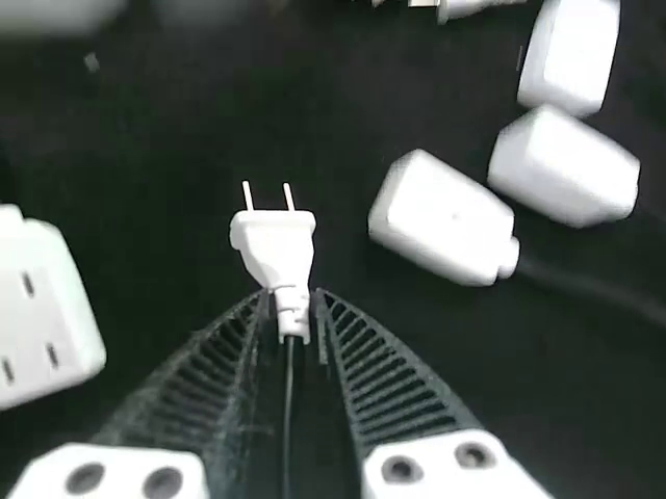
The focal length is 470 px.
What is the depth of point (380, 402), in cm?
8.7
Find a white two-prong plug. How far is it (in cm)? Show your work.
Location: (273, 244)
Opposite edges: (243, 260), (312, 264)
Span in pixels = sqrt((312 - 243)^2 + (264 - 260)^2) = 69 px
Actual span: about 2.0 cm
Depth = focal length * actual span / span in pixels = 470 * 2.0 / 69 = 13.6 cm
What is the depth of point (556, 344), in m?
0.20
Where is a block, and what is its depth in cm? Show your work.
Location: (42, 313)
Opposite edges: (53, 227), (53, 392)
Span in pixels = 392 - 227 = 165 px
Actual span: about 4.9 cm
Depth = focal length * actual span / span in pixels = 470 * 4.9 / 165 = 14.0 cm
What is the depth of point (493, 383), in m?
0.19
